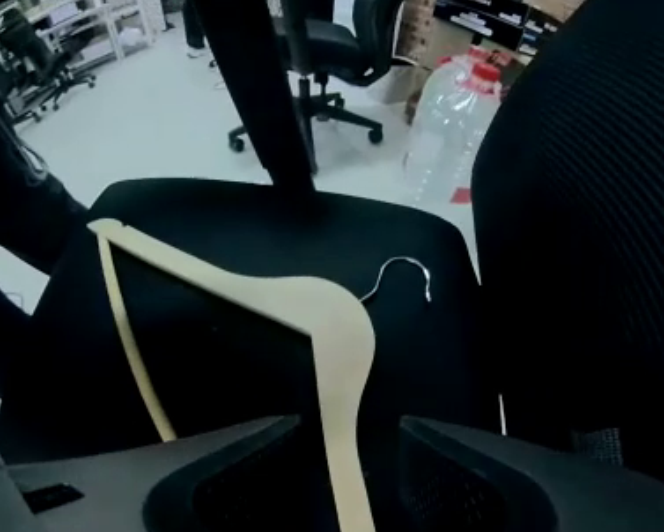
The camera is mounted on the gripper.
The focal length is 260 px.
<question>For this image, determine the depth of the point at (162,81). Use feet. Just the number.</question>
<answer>5.7</answer>
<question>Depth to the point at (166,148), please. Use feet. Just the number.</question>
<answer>4.4</answer>
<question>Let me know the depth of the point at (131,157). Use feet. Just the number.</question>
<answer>4.4</answer>
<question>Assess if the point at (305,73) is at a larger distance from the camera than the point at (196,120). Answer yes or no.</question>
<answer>No.</answer>
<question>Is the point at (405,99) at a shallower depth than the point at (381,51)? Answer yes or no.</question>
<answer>No.</answer>
